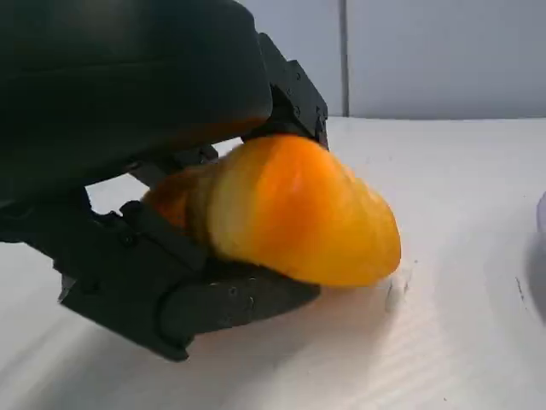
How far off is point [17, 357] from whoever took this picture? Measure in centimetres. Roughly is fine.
roughly 15 cm
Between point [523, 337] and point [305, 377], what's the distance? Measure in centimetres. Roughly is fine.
roughly 9 cm
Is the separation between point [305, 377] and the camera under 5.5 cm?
no
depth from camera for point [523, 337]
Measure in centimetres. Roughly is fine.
roughly 13 cm
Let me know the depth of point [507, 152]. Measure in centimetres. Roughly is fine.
roughly 30 cm
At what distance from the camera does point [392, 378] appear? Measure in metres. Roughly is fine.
roughly 0.12 m
